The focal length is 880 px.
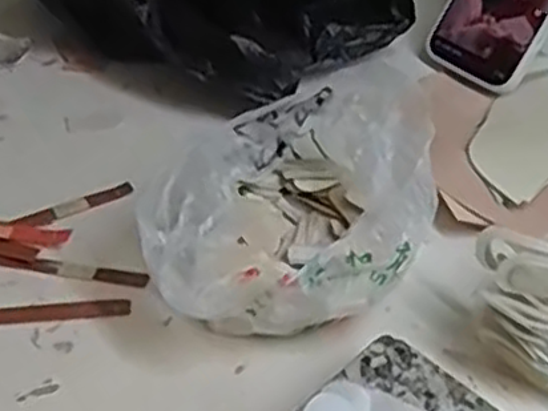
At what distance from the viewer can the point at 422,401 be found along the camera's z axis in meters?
0.420

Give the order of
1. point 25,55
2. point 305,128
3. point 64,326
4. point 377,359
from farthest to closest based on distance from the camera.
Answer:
point 25,55
point 305,128
point 64,326
point 377,359

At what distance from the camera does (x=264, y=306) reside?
1.491 feet

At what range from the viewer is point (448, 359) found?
1.545ft

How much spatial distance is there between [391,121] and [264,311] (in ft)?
0.465

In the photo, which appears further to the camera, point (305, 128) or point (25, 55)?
point (25, 55)

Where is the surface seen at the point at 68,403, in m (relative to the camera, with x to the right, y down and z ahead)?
(-0.102, 0.098, 0.446)

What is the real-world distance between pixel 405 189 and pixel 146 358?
0.534 feet

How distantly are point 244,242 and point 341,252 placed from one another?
2.29 inches

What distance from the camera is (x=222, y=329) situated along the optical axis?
0.471 metres

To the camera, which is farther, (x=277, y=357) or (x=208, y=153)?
(x=208, y=153)

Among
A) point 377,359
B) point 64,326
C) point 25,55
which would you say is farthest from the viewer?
point 25,55

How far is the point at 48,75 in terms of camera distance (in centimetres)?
64.2

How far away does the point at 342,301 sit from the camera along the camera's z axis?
466mm

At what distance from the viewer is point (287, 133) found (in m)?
0.548

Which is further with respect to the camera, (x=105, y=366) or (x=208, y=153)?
(x=208, y=153)

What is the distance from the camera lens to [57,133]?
0.596 metres

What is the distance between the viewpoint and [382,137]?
19.65 inches

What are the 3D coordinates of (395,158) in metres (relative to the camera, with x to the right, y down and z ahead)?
(0.068, -0.026, 0.483)

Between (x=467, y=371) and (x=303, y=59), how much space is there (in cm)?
26.6

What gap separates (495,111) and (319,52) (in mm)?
133

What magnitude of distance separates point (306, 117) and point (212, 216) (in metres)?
0.106

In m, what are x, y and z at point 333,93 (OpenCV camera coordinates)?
(0.037, -0.069, 0.539)
